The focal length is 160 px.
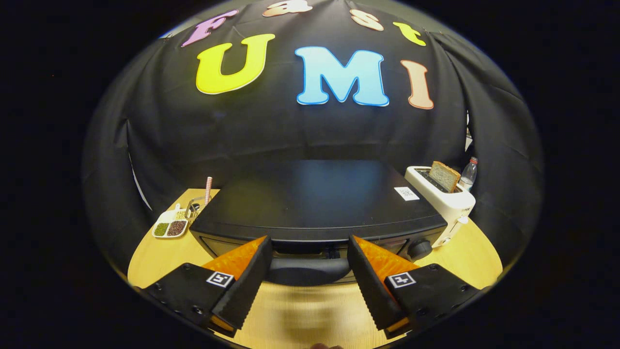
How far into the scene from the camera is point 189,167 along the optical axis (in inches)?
18.85

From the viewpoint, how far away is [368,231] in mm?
141

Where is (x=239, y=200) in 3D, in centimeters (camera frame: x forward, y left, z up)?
(19.1, 10.2, -3.6)

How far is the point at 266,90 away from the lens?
0.423 metres

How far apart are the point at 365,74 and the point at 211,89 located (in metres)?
0.565

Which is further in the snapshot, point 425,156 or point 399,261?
point 425,156

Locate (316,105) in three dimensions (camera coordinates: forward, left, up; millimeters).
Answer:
(470, -7, 273)

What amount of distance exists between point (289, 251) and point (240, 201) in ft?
0.328

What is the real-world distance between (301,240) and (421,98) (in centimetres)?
76.8

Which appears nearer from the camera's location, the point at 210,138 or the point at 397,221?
the point at 397,221

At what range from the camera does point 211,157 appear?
1.587ft

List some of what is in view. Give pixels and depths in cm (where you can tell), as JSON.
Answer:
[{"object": "white sticker", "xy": [406, 193], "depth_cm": 20.5}, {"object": "round knob", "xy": [419, 249], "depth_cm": 13.6}, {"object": "wooden bench", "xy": [310, 315]}]

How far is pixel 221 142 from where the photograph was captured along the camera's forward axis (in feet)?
1.540

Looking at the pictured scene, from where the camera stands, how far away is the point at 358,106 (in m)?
0.487

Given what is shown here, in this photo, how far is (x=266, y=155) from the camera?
0.520 m

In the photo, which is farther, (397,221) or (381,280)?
(397,221)

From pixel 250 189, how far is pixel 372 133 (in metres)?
0.492

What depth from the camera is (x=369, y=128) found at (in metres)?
0.527
